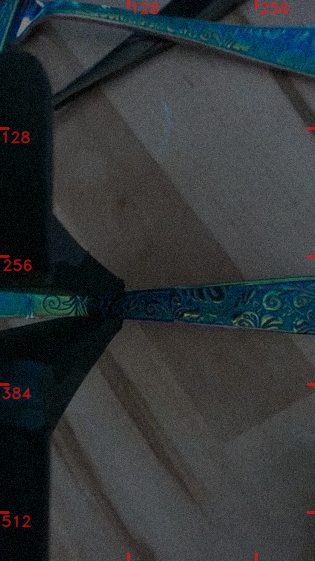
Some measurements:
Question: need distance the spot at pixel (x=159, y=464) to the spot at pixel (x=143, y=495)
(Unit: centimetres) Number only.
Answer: 1.6

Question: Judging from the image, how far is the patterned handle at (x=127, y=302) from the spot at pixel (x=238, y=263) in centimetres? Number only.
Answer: 4.4

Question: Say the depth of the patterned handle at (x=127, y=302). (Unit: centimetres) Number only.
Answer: 10.8

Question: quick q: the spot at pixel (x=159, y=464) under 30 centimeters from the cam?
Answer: yep

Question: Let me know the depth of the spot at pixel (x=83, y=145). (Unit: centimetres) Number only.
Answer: 12.2

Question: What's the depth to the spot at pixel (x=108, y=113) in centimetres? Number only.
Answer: 12.0

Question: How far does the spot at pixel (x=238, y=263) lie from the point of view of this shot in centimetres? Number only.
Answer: 10.7

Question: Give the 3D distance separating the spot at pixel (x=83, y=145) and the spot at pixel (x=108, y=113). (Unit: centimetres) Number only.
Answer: 1.7

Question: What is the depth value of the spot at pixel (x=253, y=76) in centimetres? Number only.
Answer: 10.6

